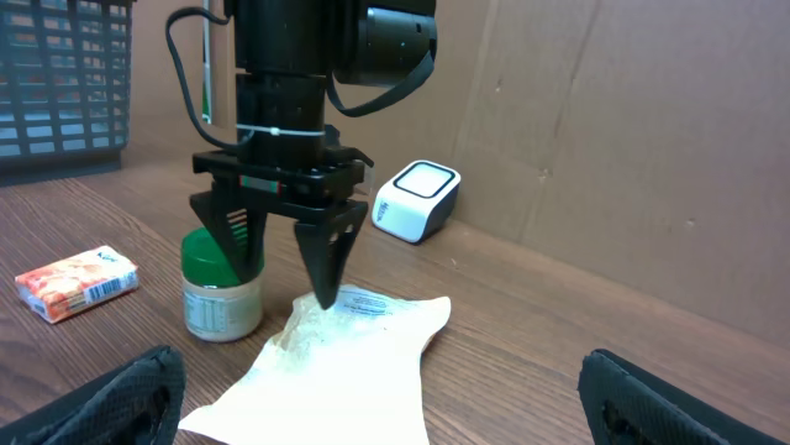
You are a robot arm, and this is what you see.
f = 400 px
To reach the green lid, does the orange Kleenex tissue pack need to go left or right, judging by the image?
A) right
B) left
A)
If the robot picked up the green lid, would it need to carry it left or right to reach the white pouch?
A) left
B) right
B)
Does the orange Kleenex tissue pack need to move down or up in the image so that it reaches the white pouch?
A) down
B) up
A)
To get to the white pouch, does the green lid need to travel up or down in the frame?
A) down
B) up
A)
